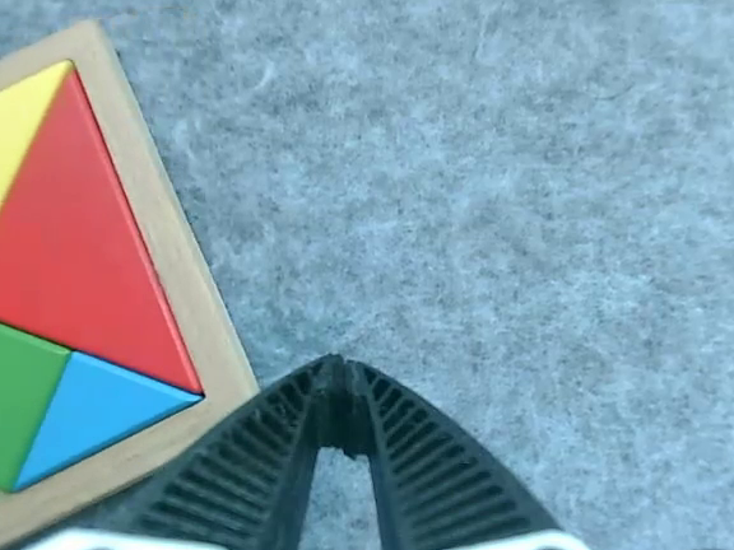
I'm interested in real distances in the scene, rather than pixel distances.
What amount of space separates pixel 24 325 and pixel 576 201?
0.136 meters

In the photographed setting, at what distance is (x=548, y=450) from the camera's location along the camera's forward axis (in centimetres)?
13.1

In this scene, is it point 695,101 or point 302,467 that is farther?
point 695,101

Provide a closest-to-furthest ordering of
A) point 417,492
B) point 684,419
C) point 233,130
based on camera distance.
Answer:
point 417,492 → point 684,419 → point 233,130

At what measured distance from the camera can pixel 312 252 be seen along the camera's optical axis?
145 millimetres

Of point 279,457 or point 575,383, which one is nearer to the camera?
point 279,457

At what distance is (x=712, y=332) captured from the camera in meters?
0.132

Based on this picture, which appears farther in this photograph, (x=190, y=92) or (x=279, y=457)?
(x=190, y=92)

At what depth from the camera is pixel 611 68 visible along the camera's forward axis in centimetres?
14.8

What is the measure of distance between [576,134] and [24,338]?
0.143m

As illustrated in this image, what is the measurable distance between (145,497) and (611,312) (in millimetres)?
106

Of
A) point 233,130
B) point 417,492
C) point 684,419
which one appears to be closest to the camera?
point 417,492

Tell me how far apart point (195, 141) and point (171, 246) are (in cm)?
3.2

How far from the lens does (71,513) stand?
13.0 centimetres

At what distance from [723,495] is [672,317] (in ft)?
0.131

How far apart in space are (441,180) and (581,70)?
1.87 inches

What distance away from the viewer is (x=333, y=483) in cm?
13.4

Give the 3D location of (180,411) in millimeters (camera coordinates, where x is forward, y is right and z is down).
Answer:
(132, -42, 31)

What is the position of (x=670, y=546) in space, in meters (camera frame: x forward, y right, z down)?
(0.124, 0.066, 0.059)

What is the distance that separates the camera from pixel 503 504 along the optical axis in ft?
0.287

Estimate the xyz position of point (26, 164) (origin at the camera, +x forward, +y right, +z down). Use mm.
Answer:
(147, -86, -28)

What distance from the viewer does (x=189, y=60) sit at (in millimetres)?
161

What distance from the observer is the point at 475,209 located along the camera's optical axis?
0.473 feet
